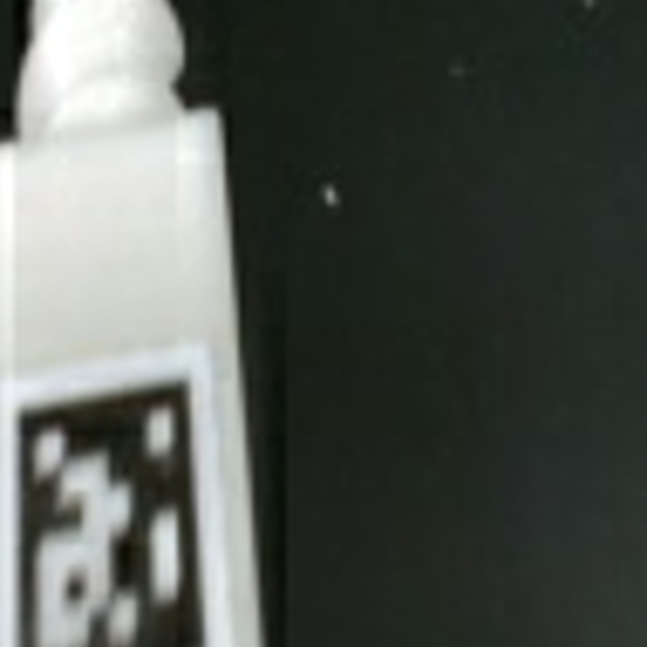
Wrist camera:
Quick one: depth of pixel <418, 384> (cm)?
About 15.9 centimetres
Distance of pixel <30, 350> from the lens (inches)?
About 4.7 inches
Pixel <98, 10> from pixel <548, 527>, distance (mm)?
About 74 millimetres
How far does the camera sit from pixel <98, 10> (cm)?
About 14.6 centimetres
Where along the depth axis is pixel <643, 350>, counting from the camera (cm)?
About 16.4 centimetres
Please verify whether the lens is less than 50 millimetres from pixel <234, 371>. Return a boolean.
False
